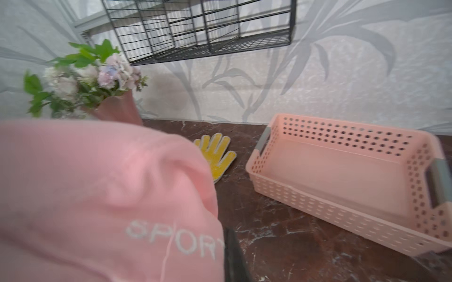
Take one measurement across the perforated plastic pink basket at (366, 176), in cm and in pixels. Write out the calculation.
Real size ≈ 22.1 cm
Edge pixels: (340, 227), (381, 126)
Apparent size = √((381 − 340)² + (227 − 126)²) = 109 px
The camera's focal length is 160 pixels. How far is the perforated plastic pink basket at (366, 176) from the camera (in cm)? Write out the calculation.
Distance from the camera = focal length × real size / apparent size = 160 × 22.1 / 109 = 32.4 cm
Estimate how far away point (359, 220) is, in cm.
25.3
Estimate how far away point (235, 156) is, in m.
0.472
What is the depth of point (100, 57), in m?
0.421
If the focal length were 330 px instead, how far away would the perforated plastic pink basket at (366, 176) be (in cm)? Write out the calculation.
Distance from the camera = focal length × real size / apparent size = 330 × 22.1 / 109 = 66.9 cm
